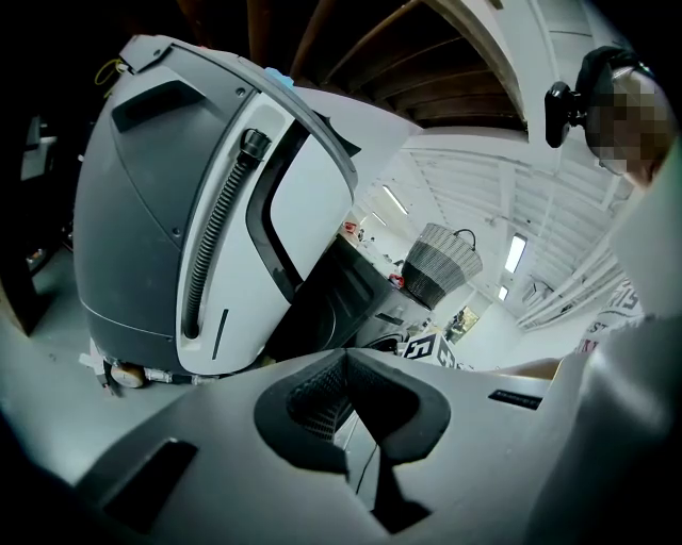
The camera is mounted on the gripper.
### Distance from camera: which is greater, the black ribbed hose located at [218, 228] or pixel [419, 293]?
Pixel [419, 293].

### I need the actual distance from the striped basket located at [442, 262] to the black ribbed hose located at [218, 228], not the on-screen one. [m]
0.938 m.

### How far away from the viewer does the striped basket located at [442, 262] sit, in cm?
78.8 cm.

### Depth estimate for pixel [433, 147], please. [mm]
1522 mm.

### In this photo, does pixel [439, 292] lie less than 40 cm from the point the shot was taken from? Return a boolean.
False

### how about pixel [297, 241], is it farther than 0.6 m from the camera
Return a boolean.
False

